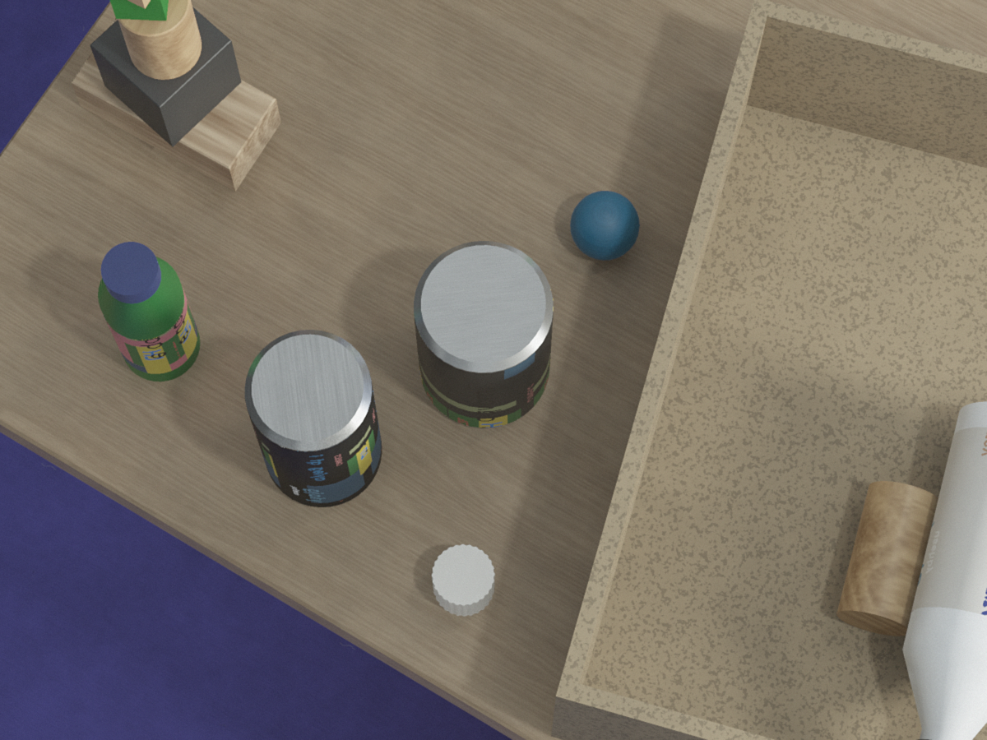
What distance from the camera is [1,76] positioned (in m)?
2.30

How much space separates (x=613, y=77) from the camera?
1.45 meters

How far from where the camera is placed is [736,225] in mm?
1418

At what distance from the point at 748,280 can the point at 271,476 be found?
0.971 feet

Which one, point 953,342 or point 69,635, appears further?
point 69,635

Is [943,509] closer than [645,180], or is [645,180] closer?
[943,509]

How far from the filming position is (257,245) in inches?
55.84

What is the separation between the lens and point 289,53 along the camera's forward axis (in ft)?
4.78

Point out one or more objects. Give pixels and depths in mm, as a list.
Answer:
- ball (604, 225): 1380 mm

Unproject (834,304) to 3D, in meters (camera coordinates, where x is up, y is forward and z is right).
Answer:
(0.038, 1.403, 0.196)

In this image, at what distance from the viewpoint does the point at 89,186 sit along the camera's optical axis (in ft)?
4.69

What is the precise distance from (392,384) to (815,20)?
0.31 m

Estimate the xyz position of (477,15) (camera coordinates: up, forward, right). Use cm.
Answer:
(21.2, 146.4, -1.0)

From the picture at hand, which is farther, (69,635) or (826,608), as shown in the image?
(69,635)

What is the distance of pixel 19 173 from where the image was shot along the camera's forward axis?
143.3 centimetres

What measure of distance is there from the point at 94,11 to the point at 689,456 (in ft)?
3.72

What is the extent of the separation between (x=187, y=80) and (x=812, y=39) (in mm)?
344

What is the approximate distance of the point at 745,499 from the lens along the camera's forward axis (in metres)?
1.37
